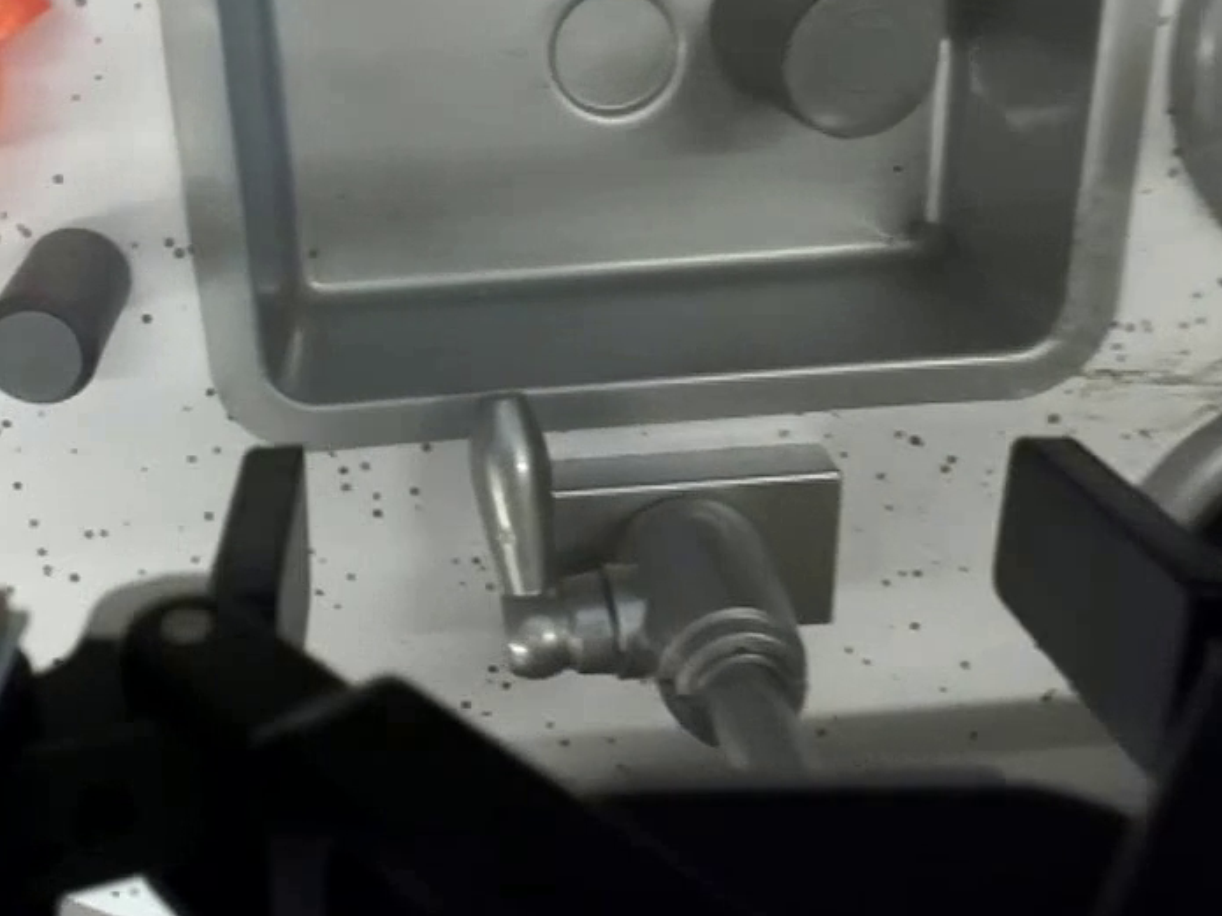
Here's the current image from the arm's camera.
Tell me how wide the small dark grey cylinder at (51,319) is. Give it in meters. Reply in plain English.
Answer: For the small dark grey cylinder at (51,319), the width is 0.025 m.
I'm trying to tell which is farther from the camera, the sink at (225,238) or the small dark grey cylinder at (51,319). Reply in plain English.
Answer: Looking at the sink at (225,238) and the small dark grey cylinder at (51,319), the one further back is the sink.
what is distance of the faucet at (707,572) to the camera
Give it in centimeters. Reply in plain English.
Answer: In this image, the depth of the faucet at (707,572) is roughly 32.4 cm.
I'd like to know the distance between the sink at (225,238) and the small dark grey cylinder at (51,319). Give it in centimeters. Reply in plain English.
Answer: The straight-line distance between the sink at (225,238) and the small dark grey cylinder at (51,319) is 6.3 cm.
